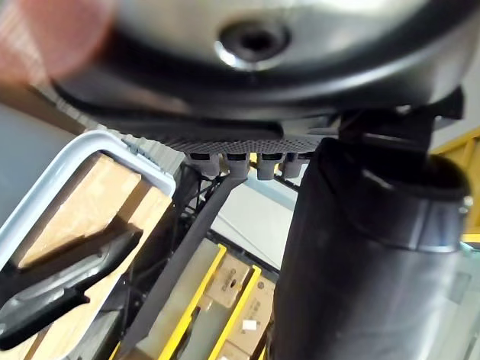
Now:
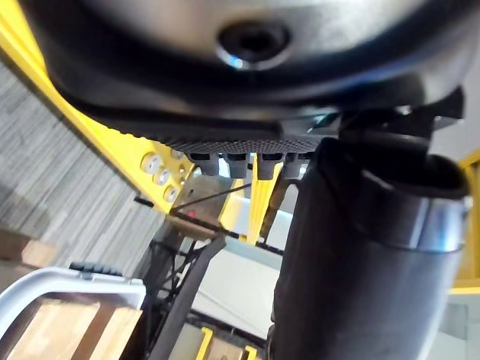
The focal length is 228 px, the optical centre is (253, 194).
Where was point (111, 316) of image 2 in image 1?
[148, 191]
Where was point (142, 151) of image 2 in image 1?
hidden
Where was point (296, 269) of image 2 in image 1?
on the gripper
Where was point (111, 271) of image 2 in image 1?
[151, 159]
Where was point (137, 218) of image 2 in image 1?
hidden
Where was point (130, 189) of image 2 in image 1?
hidden
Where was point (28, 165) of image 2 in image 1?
hidden
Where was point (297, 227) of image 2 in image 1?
on the gripper
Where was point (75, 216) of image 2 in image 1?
hidden
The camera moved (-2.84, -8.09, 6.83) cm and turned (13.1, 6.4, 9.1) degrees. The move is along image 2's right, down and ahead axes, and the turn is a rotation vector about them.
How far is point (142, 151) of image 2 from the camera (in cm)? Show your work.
Same point in image 1: hidden, so can't triangulate
Depth by eye ≈ 99.6 cm
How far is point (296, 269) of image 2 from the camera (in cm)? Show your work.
Same point in image 1: it moves with the camera, so can't triangulate
Depth by eye ≈ 6.4 cm
